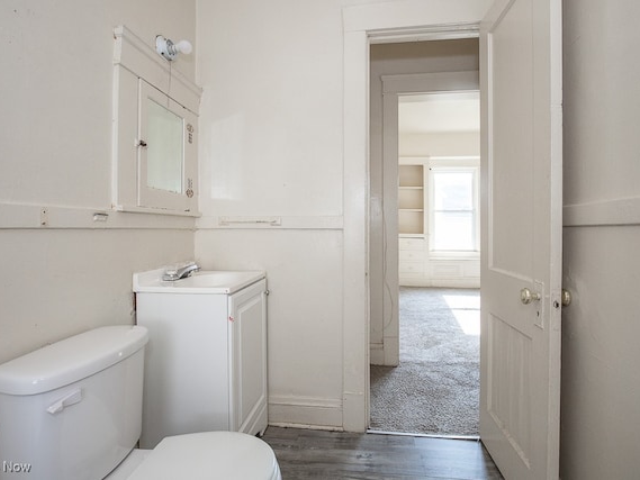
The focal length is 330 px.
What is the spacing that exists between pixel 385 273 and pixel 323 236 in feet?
3.48

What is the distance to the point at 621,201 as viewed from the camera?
89 cm

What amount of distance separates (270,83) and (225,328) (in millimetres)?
1393

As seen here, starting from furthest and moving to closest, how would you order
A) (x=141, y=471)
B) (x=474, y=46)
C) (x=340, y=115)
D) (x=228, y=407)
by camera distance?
1. (x=474, y=46)
2. (x=340, y=115)
3. (x=228, y=407)
4. (x=141, y=471)

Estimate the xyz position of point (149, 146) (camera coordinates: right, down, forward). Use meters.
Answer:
(-0.81, -0.44, 1.58)

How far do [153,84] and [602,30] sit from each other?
1.75 metres

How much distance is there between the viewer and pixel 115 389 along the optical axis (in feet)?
3.24

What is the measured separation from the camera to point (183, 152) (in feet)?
6.09

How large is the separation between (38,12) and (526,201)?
178cm

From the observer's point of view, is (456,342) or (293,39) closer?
(293,39)

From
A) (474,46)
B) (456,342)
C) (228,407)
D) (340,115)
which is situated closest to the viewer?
(228,407)

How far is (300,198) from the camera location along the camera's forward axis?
74.6 inches

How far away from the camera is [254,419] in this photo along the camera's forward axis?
1662mm

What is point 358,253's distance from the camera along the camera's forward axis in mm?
1822

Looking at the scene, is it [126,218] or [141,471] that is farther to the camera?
[126,218]

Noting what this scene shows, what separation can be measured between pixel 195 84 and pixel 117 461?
1801 millimetres

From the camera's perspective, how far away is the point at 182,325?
1.39 meters

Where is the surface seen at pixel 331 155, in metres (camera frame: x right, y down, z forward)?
(0.07, -0.48, 1.86)

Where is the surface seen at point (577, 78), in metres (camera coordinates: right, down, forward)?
(0.89, -0.56, 1.11)

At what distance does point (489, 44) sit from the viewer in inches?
61.7

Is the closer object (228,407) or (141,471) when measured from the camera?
(141,471)

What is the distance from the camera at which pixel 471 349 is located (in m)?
3.02

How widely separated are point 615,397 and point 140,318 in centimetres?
171
